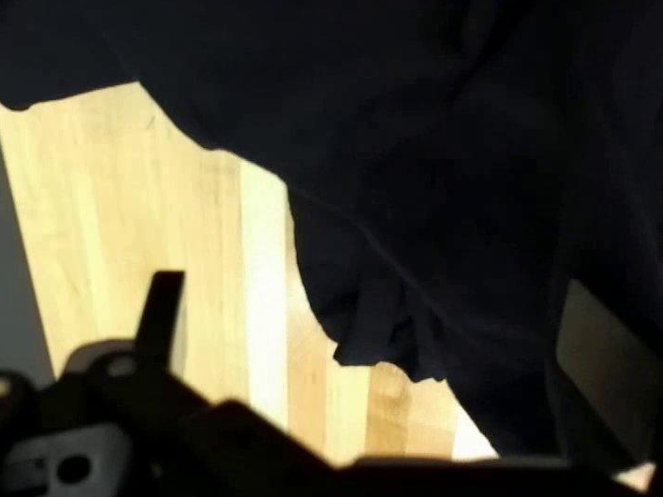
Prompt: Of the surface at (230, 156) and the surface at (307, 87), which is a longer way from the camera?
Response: the surface at (230, 156)

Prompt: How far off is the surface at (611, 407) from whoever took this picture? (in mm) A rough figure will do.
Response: approx. 149 millimetres

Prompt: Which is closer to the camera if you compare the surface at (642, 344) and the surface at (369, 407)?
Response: the surface at (642, 344)

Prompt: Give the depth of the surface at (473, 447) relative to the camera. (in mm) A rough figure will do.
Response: approx. 418 millimetres

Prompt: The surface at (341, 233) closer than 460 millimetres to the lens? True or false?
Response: true

